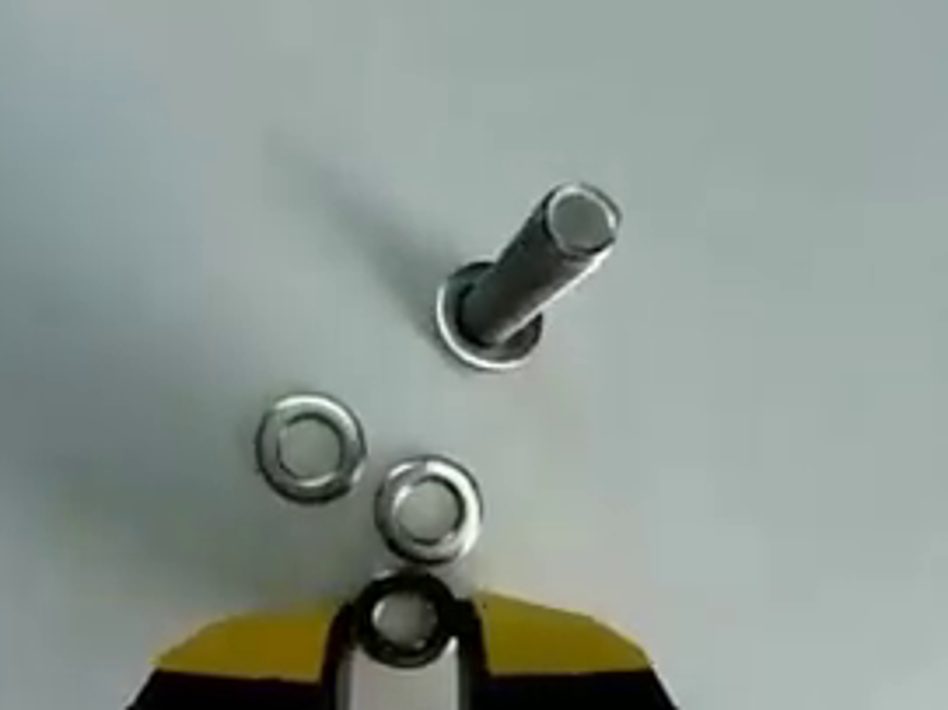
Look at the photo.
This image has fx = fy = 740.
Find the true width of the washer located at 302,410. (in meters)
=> 0.019
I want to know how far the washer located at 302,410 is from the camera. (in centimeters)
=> 12.6
